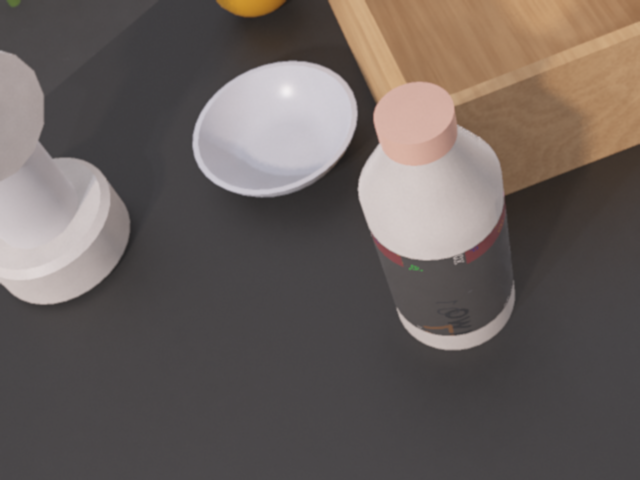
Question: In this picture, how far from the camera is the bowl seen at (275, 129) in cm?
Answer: It's roughly 53.0 centimeters from the lens.

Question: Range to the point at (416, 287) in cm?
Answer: The point at (416, 287) sits about 38.6 centimeters away.

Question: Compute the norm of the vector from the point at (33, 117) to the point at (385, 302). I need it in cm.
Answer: My estimate is 19.5 centimeters.

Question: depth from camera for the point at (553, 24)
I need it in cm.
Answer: Close to 52.5 centimeters.

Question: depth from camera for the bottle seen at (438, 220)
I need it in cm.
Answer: Estimated at 34.6 centimeters.

